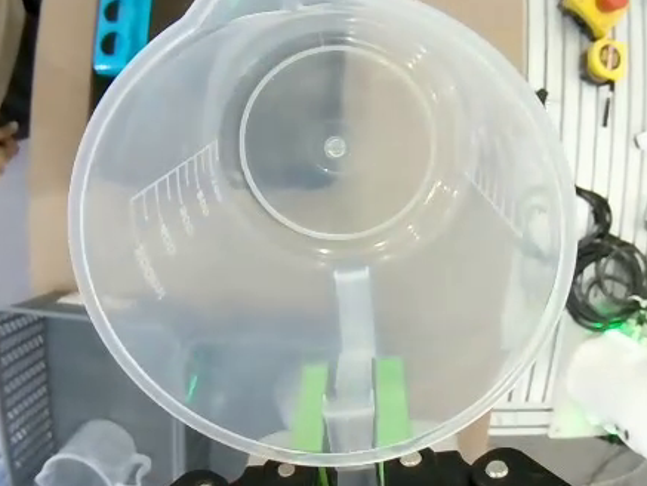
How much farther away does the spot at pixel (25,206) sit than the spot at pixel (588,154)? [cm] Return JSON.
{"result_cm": 78.5}

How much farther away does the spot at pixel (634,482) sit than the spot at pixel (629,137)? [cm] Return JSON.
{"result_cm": 89.2}

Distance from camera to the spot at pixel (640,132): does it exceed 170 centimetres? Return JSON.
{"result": false}

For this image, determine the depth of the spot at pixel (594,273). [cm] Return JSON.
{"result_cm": 74.8}

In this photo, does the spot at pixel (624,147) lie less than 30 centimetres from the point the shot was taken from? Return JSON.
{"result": false}

